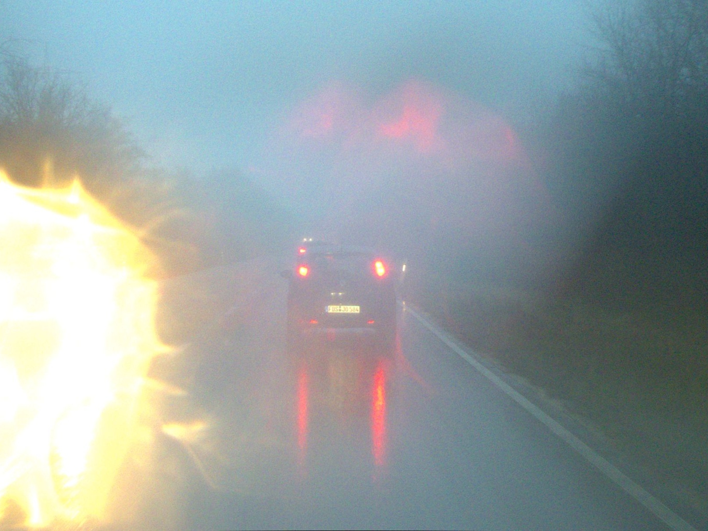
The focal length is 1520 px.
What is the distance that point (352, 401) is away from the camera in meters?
22.0

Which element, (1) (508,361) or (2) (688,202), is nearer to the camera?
(1) (508,361)

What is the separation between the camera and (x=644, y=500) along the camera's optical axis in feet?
30.3

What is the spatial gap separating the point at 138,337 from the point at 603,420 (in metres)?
11.2

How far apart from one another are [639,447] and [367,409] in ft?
34.9

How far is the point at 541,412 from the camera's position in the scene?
1376cm

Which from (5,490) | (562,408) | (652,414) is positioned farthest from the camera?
(562,408)

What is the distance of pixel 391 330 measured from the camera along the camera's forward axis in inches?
868

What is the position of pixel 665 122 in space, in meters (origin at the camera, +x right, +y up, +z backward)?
(6.61, 3.01, -32.23)

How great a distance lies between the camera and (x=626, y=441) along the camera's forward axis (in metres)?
11.7

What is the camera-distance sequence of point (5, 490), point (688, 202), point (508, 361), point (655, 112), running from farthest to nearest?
point (655, 112) > point (688, 202) > point (508, 361) > point (5, 490)

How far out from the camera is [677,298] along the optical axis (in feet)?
99.4

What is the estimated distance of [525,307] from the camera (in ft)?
102

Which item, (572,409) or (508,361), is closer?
(572,409)

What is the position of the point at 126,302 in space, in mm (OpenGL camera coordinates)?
(-3403, -541, -22667)

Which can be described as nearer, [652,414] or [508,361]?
[652,414]

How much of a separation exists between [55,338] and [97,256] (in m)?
1.36

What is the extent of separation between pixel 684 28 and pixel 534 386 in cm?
2062

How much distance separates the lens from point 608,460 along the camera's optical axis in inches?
417

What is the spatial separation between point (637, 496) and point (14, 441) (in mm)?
4669

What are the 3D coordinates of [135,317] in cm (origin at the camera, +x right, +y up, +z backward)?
(-325, -77, -2257)

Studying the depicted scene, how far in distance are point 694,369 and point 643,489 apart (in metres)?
8.49

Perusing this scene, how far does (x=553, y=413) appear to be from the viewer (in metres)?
13.3
